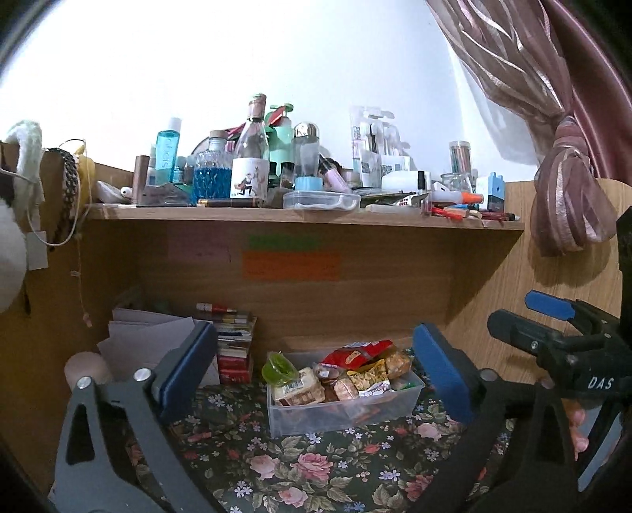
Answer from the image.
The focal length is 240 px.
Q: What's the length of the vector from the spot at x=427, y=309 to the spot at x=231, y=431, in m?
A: 0.526 m.
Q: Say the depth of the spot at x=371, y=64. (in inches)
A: 18.4 in.
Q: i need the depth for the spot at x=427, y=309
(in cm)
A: 57.3 cm.
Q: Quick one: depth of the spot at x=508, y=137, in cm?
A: 38.1 cm.
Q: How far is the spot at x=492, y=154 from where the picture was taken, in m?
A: 0.443 m.
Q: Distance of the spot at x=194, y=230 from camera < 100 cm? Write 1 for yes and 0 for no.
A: 1
